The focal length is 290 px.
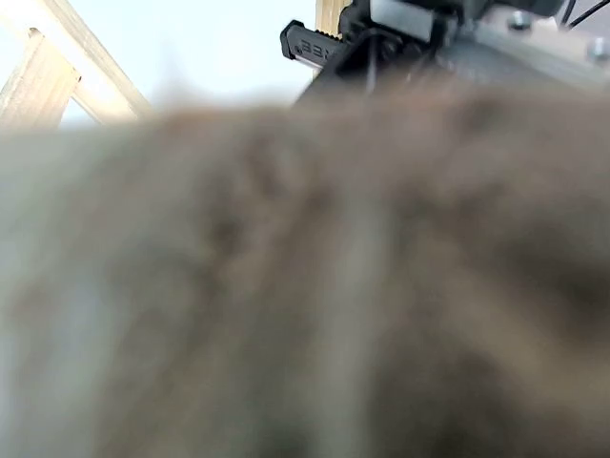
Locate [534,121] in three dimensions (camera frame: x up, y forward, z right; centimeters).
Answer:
(3.7, 8.6, 6.6)

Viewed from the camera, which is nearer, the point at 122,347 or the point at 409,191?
the point at 122,347

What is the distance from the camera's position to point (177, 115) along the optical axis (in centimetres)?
7.9

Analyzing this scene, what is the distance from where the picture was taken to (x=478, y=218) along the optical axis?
0.08m

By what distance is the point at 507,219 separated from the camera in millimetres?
74

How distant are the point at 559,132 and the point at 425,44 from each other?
61 millimetres

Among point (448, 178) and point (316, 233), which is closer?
point (316, 233)

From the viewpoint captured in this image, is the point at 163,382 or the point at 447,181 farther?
the point at 447,181

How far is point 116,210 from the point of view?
2.56 inches

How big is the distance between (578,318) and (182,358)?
0.07m

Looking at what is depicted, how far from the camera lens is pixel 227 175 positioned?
6.9 cm

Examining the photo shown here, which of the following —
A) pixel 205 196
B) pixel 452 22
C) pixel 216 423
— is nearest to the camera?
pixel 216 423

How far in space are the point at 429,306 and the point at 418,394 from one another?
0.045 feet

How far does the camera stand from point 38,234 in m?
0.06

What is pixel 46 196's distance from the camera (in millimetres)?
68

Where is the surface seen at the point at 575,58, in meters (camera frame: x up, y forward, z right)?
(0.062, 0.093, 0.086)

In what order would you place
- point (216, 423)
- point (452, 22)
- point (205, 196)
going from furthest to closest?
1. point (452, 22)
2. point (205, 196)
3. point (216, 423)

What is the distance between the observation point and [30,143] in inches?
3.07

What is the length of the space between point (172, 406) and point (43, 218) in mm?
53

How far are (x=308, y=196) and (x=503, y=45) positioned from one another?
0.300ft

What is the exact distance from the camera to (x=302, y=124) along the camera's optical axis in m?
0.08

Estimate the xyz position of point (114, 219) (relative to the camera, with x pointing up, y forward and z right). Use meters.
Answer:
(0.006, 0.064, -0.044)
